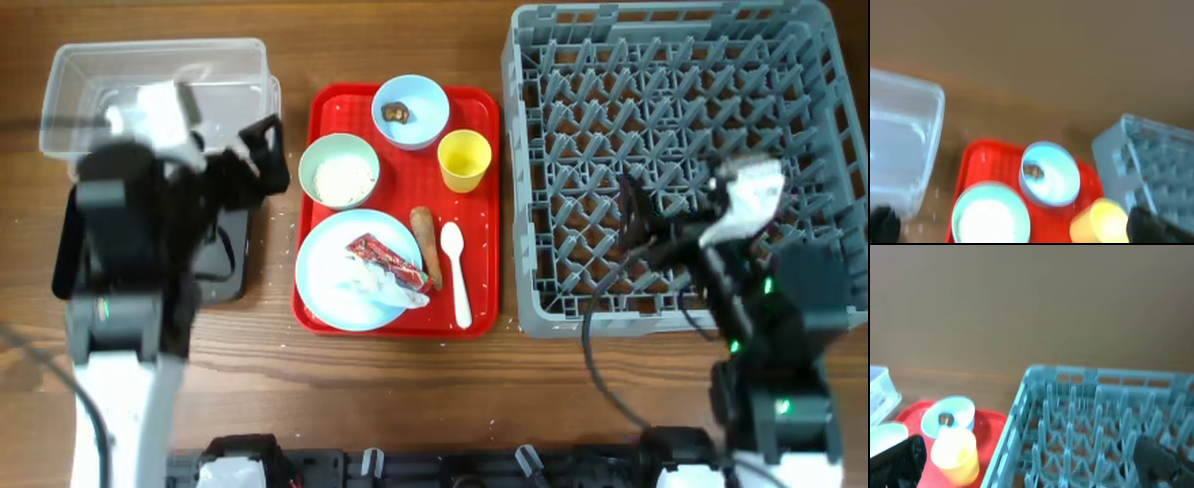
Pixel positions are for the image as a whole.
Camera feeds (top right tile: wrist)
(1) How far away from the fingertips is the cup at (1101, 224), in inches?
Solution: 13.2 inches.
